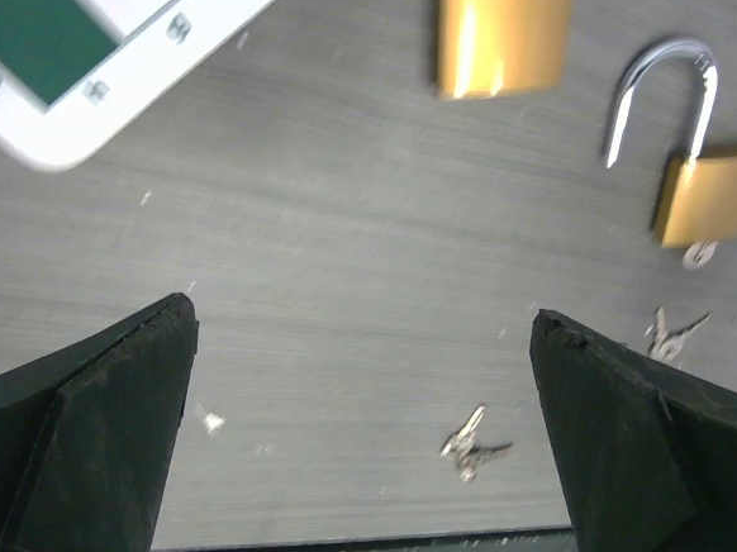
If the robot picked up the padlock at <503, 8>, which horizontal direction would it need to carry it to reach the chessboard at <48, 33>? Left.
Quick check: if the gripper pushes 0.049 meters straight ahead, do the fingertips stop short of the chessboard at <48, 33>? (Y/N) Y.
